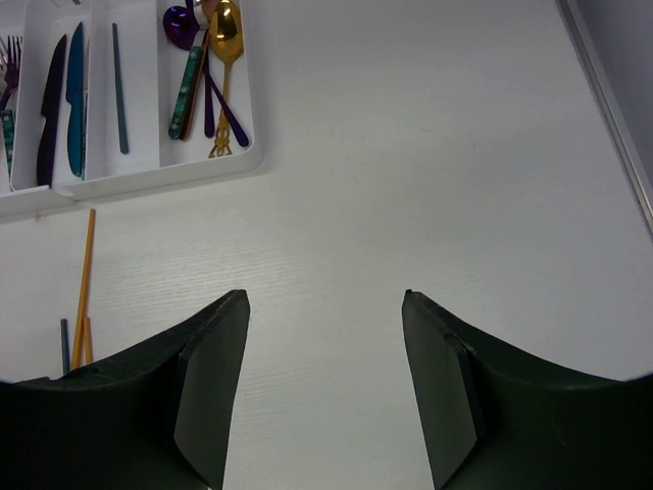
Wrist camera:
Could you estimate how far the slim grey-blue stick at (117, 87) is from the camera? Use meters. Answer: 0.471m
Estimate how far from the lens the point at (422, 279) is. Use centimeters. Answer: 38.4cm
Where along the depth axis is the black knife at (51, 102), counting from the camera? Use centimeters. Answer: 47.5cm
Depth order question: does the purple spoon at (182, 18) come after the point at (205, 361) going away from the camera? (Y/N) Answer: Y
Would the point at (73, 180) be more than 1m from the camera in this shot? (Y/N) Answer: N
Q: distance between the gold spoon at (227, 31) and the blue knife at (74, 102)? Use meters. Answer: 0.199m
